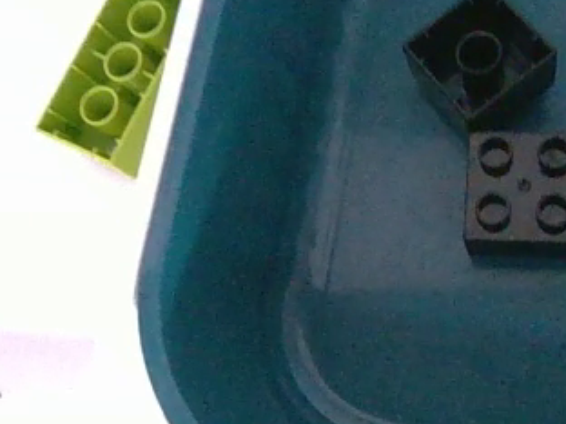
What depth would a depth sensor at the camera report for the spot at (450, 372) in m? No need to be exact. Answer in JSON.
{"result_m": 0.20}

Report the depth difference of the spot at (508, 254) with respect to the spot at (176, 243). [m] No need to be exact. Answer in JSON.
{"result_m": 0.03}

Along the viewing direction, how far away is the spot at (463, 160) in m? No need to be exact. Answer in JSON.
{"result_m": 0.21}

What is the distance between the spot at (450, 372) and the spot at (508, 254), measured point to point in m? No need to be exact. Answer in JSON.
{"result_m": 0.04}

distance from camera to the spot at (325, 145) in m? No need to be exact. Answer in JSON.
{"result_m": 0.23}

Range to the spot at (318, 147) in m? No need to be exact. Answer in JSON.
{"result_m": 0.23}

